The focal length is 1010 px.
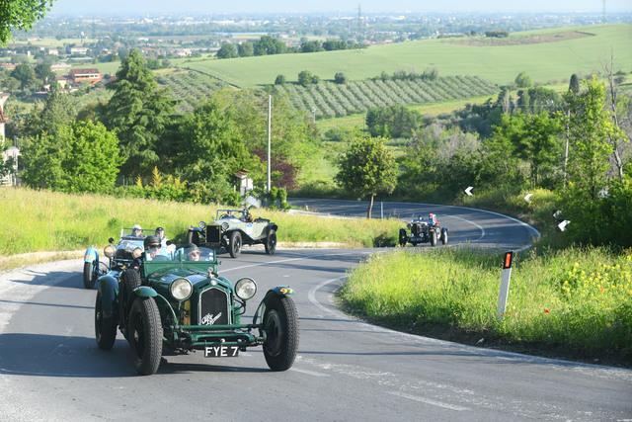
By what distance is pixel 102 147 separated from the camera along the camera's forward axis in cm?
6184

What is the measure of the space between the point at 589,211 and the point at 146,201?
20290mm

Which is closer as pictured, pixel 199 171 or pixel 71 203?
pixel 71 203

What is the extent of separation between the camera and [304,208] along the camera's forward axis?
76.2 metres

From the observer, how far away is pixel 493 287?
53.9 ft

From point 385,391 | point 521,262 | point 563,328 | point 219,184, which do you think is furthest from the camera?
point 219,184

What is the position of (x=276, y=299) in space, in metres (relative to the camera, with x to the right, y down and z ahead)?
(-0.47, 1.04, 11.77)

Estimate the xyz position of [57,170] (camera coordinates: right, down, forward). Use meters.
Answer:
(-14.99, -2.35, 58.56)

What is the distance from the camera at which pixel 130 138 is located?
72.1 metres

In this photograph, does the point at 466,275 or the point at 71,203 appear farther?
the point at 71,203

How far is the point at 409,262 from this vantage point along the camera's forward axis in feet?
74.1

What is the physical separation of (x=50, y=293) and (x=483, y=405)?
12.7 meters

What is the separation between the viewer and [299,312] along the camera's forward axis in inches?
711

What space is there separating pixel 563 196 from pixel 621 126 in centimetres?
1916

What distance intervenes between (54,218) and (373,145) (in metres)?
37.4

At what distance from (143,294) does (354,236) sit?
32718mm

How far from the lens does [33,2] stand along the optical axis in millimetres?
27656

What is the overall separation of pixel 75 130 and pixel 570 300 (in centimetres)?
5131

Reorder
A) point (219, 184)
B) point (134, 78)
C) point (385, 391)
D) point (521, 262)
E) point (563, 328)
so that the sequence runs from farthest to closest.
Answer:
1. point (134, 78)
2. point (219, 184)
3. point (521, 262)
4. point (563, 328)
5. point (385, 391)

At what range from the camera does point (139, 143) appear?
236ft

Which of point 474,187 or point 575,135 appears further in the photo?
point 474,187

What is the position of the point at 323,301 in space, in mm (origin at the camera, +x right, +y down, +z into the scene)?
(148, 1816, 20172)

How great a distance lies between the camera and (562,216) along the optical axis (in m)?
30.9
